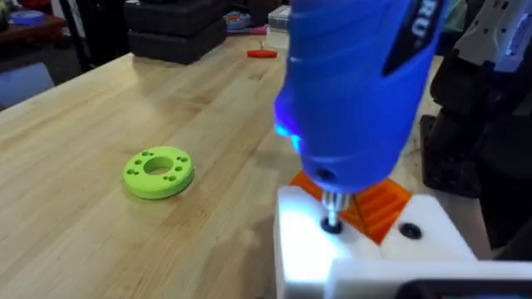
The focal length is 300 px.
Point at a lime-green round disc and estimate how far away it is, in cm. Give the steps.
Location: (150, 186)
Endpoints: (124, 182), (191, 163)
Apparent span = sqrt((191 - 124)^2 + (182 - 163)^2) = 70 px
Actual span: about 8.5 cm
Depth = focal length * actual span / apparent span = 300 * 8.5 / 70 = 36.4 cm
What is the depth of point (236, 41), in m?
0.881
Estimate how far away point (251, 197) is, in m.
0.391
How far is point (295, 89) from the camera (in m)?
0.115
